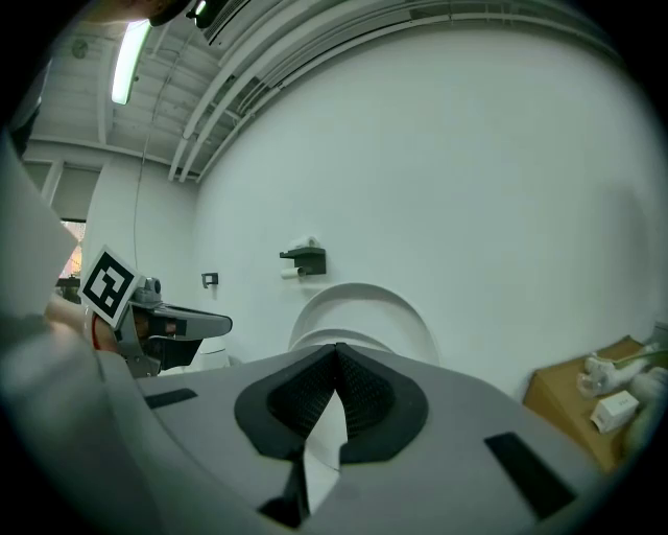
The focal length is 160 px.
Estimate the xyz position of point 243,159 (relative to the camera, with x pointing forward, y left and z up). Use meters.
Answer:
(1.062, 0.751, 0.895)

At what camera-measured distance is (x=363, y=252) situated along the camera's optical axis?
0.535m

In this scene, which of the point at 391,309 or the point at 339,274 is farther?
the point at 339,274

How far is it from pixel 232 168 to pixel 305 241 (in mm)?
1289

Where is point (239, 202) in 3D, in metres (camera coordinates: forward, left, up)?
(1.015, 0.694, 0.477)

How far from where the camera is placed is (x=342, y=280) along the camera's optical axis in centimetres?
57.4

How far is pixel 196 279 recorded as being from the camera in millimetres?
1532

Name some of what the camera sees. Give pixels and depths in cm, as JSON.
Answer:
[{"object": "lid", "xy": [366, 315], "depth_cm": 33.1}]

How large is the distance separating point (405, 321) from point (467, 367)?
1.093 feet

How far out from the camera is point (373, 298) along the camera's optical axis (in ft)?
1.082

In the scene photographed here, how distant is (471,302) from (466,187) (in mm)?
335

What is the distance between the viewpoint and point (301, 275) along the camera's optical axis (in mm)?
567

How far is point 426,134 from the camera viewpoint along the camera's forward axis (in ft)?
1.343

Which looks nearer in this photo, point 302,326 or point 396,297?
point 396,297

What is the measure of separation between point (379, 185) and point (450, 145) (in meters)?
0.282

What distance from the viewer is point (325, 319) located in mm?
377

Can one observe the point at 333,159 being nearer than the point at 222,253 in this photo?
Yes

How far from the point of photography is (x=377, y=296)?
1.058ft
